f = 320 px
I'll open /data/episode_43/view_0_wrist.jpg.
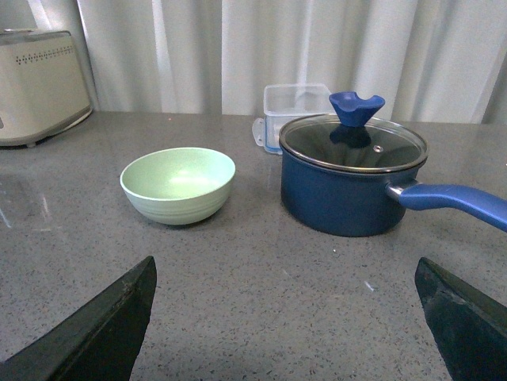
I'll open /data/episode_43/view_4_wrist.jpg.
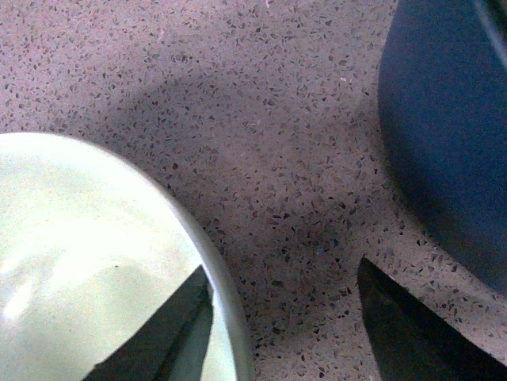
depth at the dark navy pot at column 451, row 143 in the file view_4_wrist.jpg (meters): 0.061
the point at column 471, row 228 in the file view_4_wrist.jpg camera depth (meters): 0.071
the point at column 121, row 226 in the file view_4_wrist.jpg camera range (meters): 0.121
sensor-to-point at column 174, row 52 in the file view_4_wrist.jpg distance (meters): 0.133
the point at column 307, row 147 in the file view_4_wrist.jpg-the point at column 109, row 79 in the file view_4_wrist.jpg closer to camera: point at column 307, row 147 in the file view_4_wrist.jpg
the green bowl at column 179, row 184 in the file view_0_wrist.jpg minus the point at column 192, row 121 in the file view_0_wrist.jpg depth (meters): -0.289
